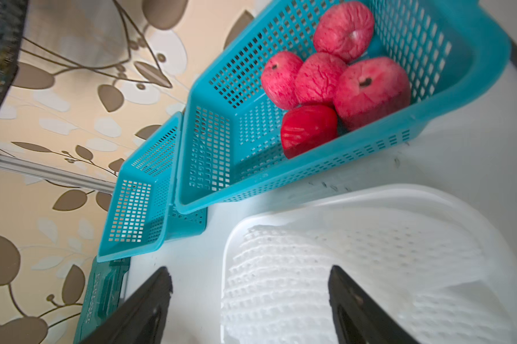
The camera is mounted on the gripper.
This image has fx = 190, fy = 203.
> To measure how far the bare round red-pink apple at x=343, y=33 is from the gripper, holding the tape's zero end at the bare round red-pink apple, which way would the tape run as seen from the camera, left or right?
Left.
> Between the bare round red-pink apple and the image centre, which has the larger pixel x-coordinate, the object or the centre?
The object.
